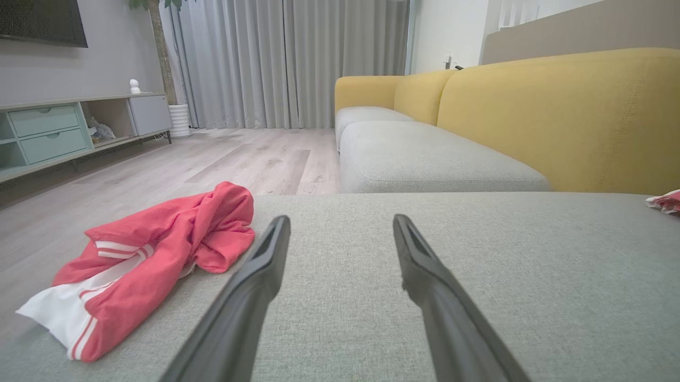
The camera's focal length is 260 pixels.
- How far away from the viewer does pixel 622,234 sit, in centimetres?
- Looks like 33.3 centimetres.
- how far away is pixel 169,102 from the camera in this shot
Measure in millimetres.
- That's 2795 millimetres.
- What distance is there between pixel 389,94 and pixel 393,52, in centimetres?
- Close to 101.6 centimetres.
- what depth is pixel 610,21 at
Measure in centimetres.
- Depth: 85.1 centimetres.
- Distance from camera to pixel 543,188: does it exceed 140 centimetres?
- no
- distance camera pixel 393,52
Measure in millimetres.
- The depth is 3306 millimetres.
